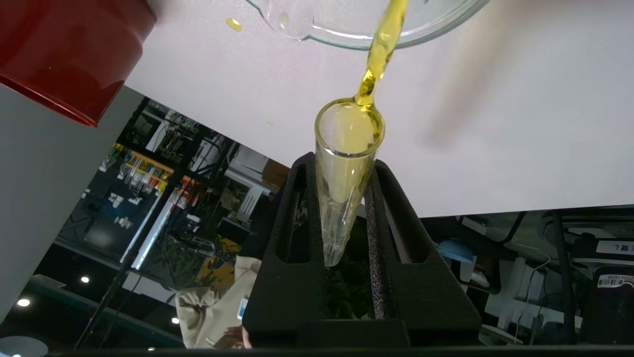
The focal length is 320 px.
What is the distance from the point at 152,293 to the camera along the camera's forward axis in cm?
348.5

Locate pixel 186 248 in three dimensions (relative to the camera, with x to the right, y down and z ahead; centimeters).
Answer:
(-101.7, 57.6, 255.2)

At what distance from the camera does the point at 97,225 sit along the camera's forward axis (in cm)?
385.0

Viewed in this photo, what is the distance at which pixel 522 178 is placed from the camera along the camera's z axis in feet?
0.701

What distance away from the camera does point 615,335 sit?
0.708 feet

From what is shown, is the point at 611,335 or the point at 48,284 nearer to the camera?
the point at 611,335

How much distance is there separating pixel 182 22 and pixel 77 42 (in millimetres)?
68

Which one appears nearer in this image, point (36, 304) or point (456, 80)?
point (456, 80)

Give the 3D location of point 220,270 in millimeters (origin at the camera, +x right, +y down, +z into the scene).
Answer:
(-1014, 1024, 3447)

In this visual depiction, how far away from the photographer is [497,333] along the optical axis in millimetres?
2807

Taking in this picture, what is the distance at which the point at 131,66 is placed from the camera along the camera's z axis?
0.738 feet

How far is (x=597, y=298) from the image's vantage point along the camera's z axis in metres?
0.235

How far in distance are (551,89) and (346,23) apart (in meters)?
0.099

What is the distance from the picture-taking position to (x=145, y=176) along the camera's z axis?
7.053ft

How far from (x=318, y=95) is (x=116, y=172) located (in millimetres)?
2368

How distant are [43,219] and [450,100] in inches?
33.65

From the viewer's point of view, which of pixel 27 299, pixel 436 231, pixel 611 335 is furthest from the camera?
pixel 27 299

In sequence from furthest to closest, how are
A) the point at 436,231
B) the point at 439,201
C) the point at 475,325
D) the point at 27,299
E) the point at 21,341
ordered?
the point at 27,299 → the point at 21,341 → the point at 436,231 → the point at 439,201 → the point at 475,325

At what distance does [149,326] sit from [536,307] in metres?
3.830

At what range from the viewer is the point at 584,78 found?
0.125 meters

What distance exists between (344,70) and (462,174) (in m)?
0.128

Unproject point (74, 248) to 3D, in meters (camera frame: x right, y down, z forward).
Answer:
(-2.926, 0.885, 3.867)
